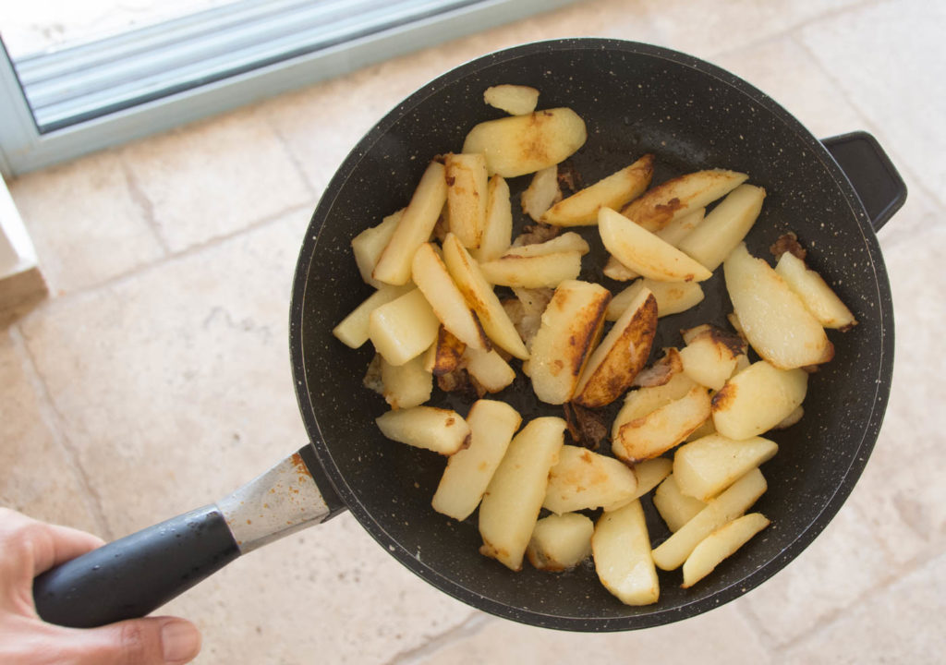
[request] how long the frying pan at [411, 476] is?
1. 104.0 cm
2. 47.5 cm
3. 228.1 cm
4. 500.0 cm
[reply] 2
[request] What's the minimum gripper opening that fits around the frying pan at [411, 476]?
1. 15.7 cm
2. 29.1 cm
[reply] 2
[request] What's the biggest dimension of the pale potato wedge at [519, 490]?
1. 4.7 cm
2. 11.3 cm
3. 7.3 cm
4. 3.0 cm
[reply] 3
